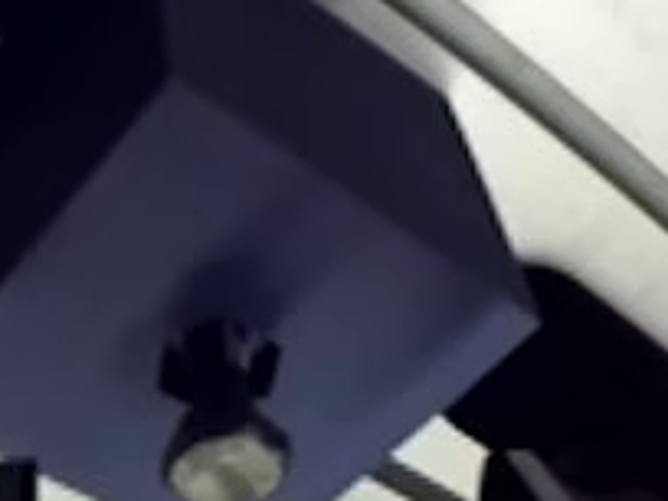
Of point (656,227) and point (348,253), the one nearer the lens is point (348,253).
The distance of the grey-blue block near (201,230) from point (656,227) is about 13.9 cm.
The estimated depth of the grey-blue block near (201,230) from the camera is 18.1 cm.
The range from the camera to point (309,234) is 18.4 cm.
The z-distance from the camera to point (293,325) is 19.4 cm.
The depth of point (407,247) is 18.8 cm.
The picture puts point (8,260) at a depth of 18.4 cm.
